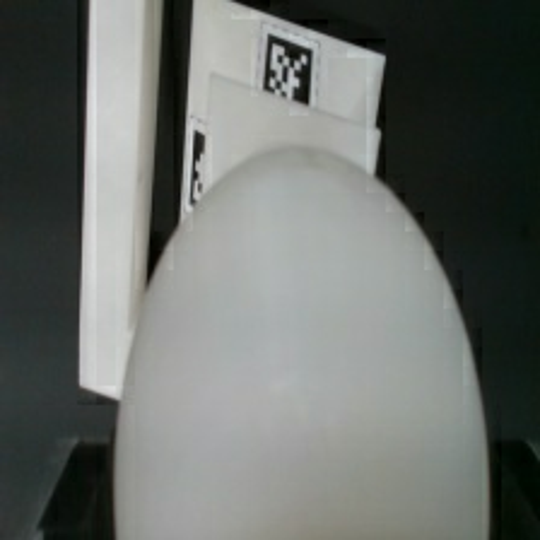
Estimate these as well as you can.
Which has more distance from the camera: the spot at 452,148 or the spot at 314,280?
The spot at 452,148
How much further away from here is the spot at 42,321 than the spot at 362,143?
72 mm
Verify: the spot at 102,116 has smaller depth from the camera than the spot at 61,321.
Yes
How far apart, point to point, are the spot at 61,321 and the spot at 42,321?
10 mm
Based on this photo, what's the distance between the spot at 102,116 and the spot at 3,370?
109 mm
